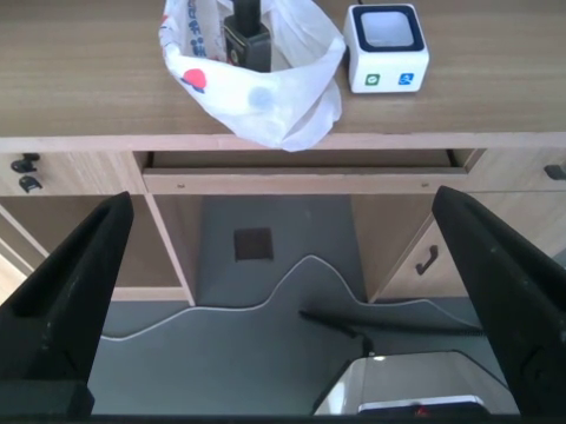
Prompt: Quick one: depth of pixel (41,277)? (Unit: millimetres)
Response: Around 86 millimetres

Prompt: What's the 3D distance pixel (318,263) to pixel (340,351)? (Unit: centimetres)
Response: Around 26.2 centimetres

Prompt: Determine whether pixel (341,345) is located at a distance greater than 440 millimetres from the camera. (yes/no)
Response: Yes

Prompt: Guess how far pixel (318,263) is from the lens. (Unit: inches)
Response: Around 46.9 inches

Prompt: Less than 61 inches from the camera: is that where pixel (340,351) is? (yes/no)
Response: Yes

